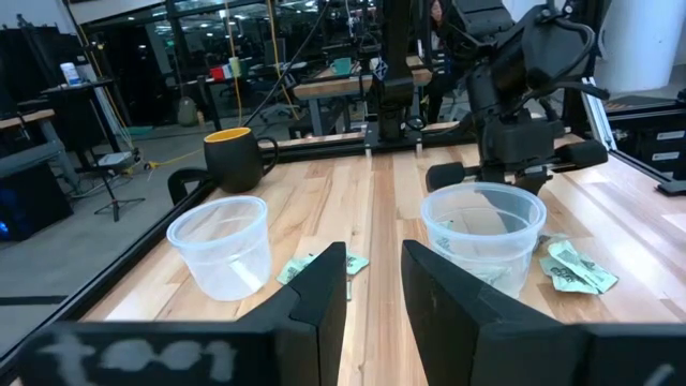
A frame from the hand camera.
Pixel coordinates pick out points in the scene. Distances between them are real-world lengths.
Measure the spot at (531,225) to the spot at (402,40), straight line. Reply in plain English.
Answer: About 46 centimetres apart.
Measure the spot at (333,97) to the spot at (526,362), straight line. Reply in plain English.
Answer: About 213 centimetres apart.
Measure the spot at (460,283) to the spot at (66,112), straight line. Reply in plain English.
Answer: About 453 centimetres apart.
